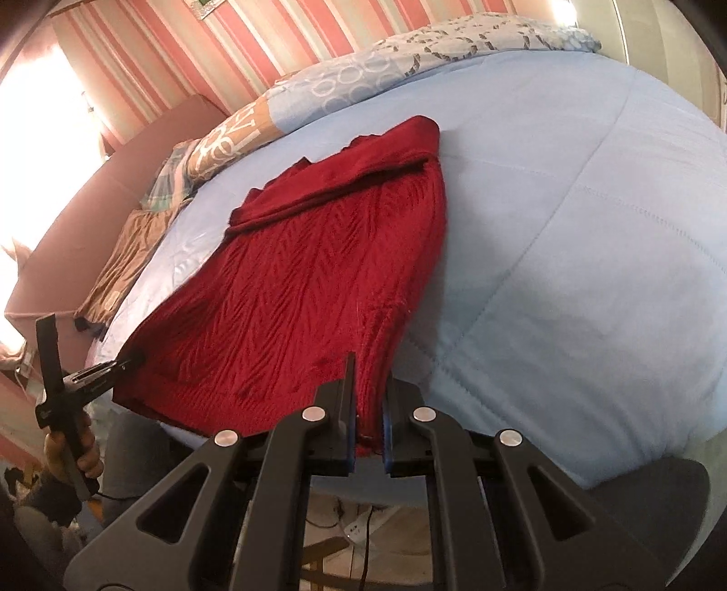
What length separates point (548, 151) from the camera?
0.895 feet

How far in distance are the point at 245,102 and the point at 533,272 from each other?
217.7cm

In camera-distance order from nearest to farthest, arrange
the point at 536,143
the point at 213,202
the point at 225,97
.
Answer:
the point at 536,143
the point at 213,202
the point at 225,97

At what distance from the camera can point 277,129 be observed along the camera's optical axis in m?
0.875

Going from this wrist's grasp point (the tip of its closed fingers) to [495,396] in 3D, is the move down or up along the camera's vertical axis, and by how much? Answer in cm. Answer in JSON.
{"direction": "down", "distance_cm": 3.6}

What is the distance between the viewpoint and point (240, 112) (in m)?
0.940

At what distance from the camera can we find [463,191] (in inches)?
11.74

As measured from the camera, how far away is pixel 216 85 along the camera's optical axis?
1.431 meters

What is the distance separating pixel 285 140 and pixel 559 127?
0.830m

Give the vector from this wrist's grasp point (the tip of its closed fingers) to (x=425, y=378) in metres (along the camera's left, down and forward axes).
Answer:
(-0.045, 0.030, 0.072)

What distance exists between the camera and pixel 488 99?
432 millimetres

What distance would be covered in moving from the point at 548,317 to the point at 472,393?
0.082 metres

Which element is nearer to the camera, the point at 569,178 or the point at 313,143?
the point at 569,178

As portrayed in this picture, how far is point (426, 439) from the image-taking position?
2.80 inches

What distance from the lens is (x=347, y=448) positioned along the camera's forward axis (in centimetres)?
6.8

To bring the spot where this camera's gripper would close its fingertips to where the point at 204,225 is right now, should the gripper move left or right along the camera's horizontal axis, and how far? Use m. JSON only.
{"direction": "left", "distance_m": 0.454}

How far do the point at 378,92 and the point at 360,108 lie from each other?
0.396ft

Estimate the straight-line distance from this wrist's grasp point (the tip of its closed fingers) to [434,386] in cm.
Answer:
9.0

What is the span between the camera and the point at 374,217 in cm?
28.9

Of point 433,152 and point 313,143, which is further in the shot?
point 313,143

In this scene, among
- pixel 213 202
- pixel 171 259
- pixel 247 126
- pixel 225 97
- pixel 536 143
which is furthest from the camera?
pixel 225 97

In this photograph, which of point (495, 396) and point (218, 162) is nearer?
point (495, 396)

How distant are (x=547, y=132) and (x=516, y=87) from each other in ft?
0.837

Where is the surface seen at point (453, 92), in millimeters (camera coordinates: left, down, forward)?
(-212, -470, 520)

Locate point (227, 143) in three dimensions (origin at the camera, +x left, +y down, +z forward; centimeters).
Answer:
(56.3, -60.4, 94.2)

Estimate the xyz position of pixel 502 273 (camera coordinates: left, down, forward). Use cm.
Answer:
(-11.7, -1.5, 21.8)

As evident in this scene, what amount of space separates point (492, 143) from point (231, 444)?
1.415 ft
